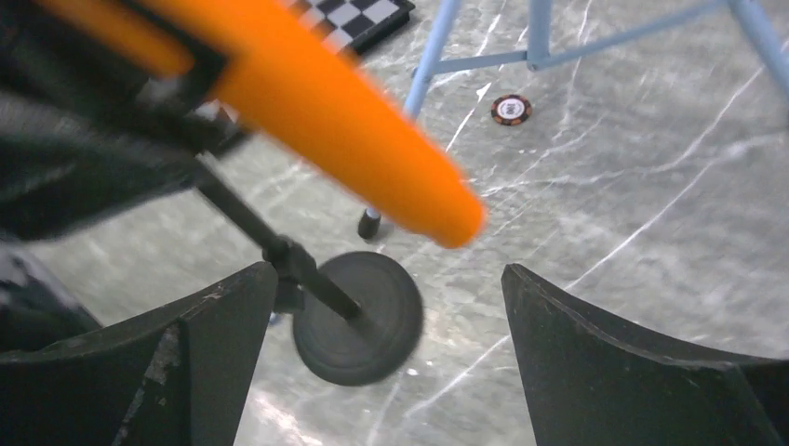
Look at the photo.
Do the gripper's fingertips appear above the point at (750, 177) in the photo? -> no
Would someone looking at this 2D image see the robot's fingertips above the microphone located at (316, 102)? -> no
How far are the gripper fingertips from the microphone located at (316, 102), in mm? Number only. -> 70
